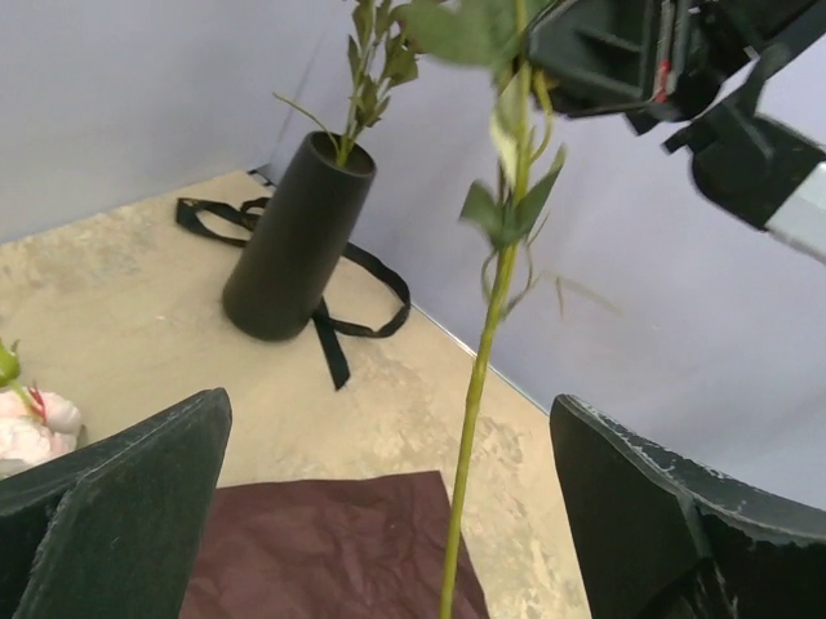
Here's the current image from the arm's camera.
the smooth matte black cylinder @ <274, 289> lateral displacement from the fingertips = 0.133 m left
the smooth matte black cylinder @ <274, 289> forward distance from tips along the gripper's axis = 0.303 m
